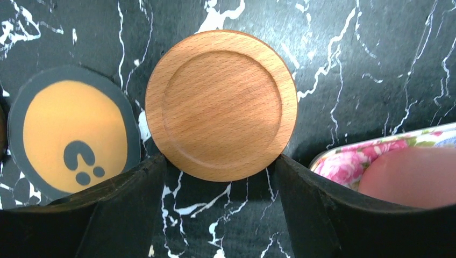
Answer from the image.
Q: Suppose another picture is butted against this photo's right edge. Is the pink cup nearer that shared border than the opposite edge?
A: yes
Q: If you stood where the camera is, facing the same way, which way, left or right, would you turn your head to look straight at the pink cup?
A: right
